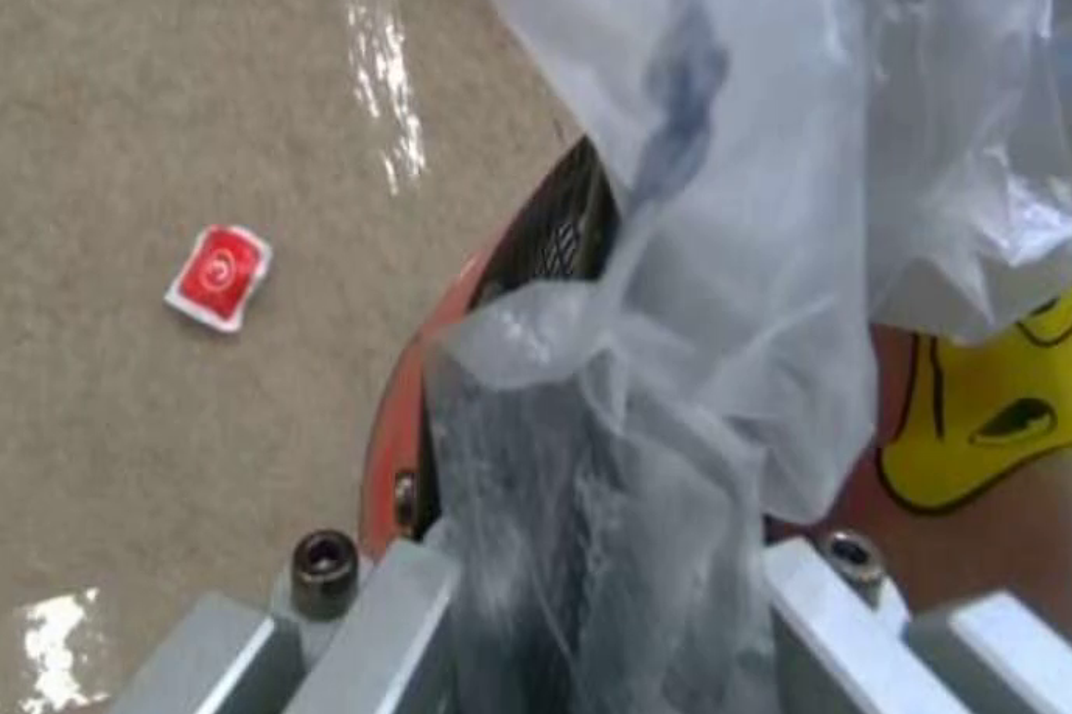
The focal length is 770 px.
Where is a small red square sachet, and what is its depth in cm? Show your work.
Location: (224, 268)
Edges: (189, 258), (254, 290)
Apparent span = sqrt((254 - 189)^2 + (290 - 258)^2) = 72 px
True span ≈ 4.2 cm
Depth = focal length * true span / apparent span = 770 * 4.2 / 72 = 44.9 cm
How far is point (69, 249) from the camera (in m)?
0.447
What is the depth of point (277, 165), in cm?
49.6
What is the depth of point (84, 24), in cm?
49.3
